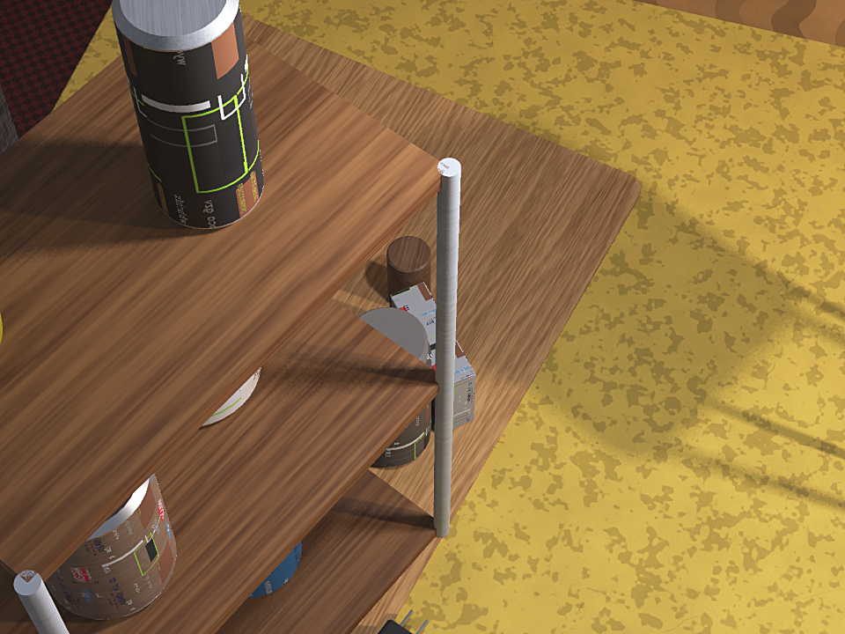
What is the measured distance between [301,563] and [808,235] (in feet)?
1.604

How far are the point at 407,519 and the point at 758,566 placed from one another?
25.0cm

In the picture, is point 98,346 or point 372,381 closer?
point 98,346

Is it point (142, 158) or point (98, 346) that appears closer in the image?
point (98, 346)

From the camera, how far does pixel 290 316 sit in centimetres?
74.3

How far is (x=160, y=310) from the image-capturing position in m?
0.745

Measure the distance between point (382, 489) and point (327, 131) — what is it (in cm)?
41.1

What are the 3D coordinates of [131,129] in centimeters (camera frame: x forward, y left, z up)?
(80.2, 14.6, 9.4)

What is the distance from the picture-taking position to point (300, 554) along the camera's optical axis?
1115 millimetres

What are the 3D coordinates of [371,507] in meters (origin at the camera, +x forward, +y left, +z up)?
(1.143, 0.037, -0.136)

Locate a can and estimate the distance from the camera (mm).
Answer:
(193, 106), 689 mm

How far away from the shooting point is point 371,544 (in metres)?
1.128

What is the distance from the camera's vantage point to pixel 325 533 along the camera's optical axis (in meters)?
1.132

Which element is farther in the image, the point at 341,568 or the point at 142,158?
the point at 341,568

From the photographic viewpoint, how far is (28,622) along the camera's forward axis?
880 mm

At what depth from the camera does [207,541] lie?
905mm

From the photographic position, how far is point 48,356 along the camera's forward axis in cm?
73.2

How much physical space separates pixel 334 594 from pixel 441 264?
34.4 cm
